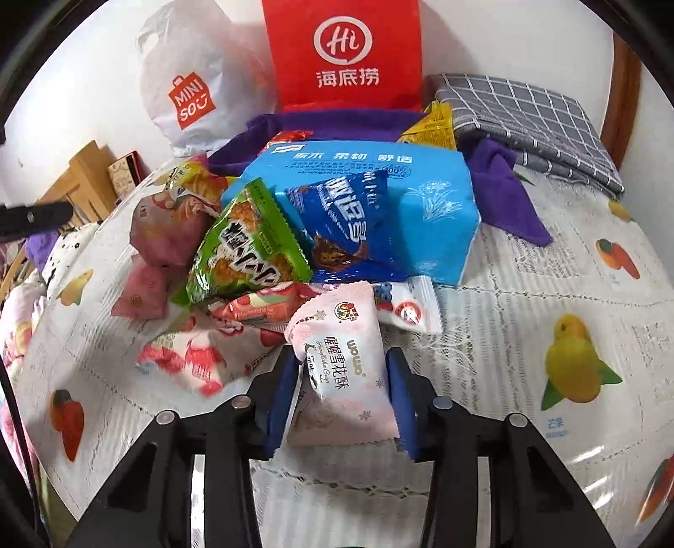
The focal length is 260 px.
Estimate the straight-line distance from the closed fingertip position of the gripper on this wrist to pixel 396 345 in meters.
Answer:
0.028

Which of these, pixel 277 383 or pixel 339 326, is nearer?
pixel 277 383

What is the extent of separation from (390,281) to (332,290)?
0.113 ft

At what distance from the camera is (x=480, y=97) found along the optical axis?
11.59 inches

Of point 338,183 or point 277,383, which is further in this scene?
point 338,183

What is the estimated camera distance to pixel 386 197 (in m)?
0.118

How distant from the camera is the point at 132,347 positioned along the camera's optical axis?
0.458 ft

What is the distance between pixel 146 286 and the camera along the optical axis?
0.493ft

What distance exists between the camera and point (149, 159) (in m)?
0.559

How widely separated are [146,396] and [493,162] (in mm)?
351

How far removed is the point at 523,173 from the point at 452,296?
0.781 feet

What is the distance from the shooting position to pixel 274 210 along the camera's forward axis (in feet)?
0.451

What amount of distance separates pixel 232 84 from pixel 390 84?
24.7 centimetres

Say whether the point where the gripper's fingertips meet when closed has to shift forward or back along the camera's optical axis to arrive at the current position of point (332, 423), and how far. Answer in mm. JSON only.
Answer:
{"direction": "back", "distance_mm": 32}

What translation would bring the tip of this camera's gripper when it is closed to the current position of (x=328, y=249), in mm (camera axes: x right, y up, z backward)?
(-9, 56, -9)

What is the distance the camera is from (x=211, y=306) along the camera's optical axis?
13.0 centimetres

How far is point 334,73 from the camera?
0.289 metres

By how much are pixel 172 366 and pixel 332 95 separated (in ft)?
1.327

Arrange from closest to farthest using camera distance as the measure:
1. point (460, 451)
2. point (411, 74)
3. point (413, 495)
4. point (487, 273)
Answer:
point (460, 451)
point (413, 495)
point (487, 273)
point (411, 74)

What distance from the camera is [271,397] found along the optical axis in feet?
0.260

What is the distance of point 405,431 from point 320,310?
2.52 inches

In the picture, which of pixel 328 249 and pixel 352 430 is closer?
pixel 352 430

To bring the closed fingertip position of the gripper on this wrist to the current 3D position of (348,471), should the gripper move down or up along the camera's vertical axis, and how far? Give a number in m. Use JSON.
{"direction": "down", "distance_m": 0.044}

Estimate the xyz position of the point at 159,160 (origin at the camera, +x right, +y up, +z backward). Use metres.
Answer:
(-0.545, 0.378, -0.563)

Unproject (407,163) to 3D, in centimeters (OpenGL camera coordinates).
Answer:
(3.8, 7.3, -13.9)

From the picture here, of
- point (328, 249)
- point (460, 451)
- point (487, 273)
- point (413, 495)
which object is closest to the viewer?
point (460, 451)

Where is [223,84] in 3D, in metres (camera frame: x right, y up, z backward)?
(-0.188, 0.320, -0.283)
